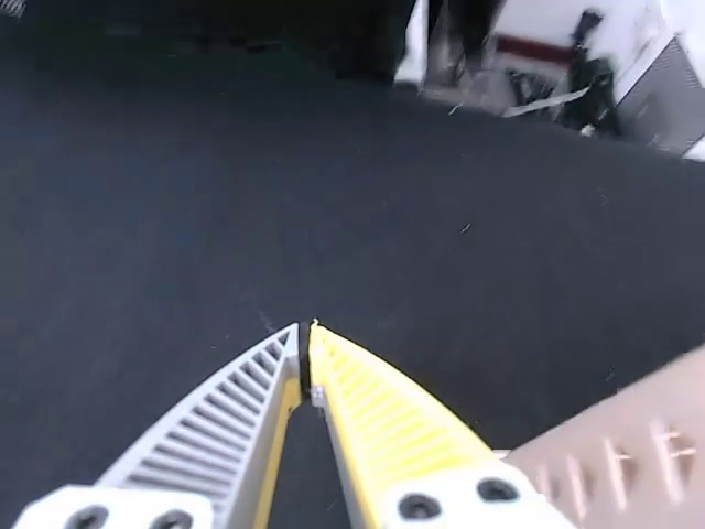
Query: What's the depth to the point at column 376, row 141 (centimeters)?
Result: 28 centimeters.
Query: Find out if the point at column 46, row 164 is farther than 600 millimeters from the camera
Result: No.
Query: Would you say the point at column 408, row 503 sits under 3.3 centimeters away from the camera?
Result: No.
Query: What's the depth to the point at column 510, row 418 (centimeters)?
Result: 21 centimeters.
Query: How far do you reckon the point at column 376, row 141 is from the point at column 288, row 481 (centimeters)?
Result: 18 centimeters.
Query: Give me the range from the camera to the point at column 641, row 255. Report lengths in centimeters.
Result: 26 centimeters.
